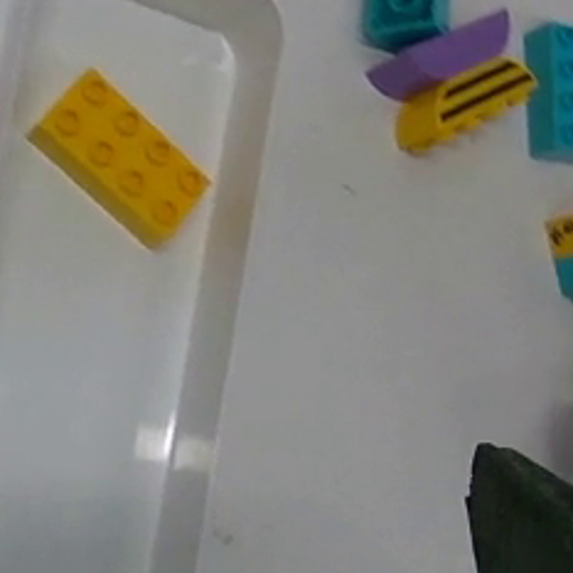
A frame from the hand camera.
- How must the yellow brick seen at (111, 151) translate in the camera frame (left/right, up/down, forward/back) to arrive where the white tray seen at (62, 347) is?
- left by 0.8 in, down by 2.8 in, forward by 0.4 in
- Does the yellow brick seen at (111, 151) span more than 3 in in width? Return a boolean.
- false
